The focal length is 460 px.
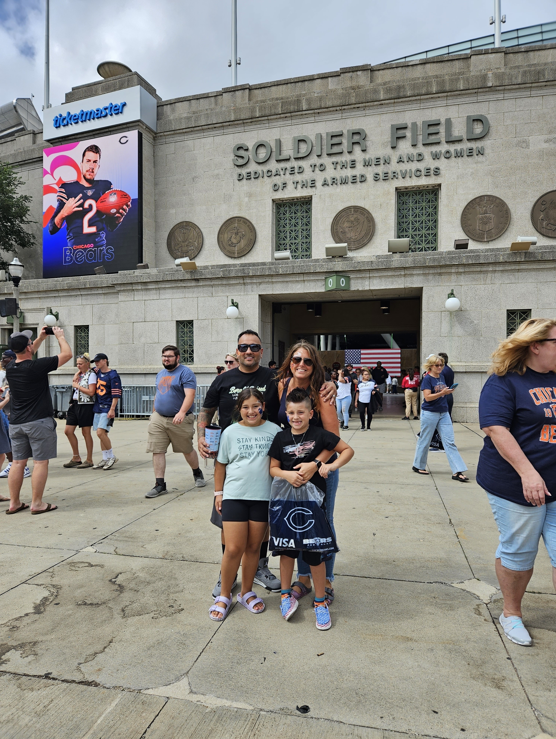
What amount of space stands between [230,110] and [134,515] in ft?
56.4

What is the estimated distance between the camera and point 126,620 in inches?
119

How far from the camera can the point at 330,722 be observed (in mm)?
2119

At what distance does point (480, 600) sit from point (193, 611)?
2.01m

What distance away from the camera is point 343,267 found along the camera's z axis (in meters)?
14.5

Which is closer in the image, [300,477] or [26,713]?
[26,713]

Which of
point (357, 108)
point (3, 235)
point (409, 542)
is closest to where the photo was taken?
point (409, 542)

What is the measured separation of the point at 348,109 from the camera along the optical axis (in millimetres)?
16812

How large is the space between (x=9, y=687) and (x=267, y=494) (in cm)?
170

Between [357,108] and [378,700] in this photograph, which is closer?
[378,700]

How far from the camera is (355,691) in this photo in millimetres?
2336

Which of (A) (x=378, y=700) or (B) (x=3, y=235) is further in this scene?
(B) (x=3, y=235)

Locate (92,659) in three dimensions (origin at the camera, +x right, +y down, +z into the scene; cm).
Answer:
(-105, 165, 262)

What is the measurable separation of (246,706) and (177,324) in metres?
14.7

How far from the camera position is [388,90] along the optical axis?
16.4 meters

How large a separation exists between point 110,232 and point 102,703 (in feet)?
61.7

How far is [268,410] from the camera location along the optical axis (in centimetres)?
359

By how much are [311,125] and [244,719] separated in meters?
18.6

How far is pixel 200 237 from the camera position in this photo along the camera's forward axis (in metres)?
18.4

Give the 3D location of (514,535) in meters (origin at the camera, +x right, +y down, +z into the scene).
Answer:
(1.41, 0.99, 2.76)

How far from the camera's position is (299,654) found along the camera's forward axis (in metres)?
2.65

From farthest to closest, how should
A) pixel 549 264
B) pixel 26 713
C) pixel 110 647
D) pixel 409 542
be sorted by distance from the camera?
pixel 549 264, pixel 409 542, pixel 110 647, pixel 26 713

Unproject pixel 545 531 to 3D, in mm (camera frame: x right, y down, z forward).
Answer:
(1597, 969, 2754)
